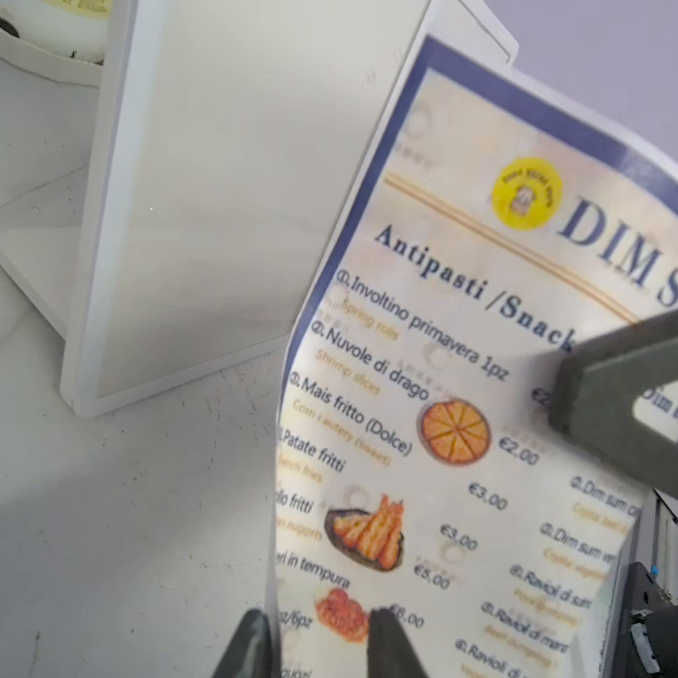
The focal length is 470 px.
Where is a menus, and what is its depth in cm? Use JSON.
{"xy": [526, 230], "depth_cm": 9.0}
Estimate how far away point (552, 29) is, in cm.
60.8
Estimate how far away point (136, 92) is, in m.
0.145
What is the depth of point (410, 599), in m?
0.109
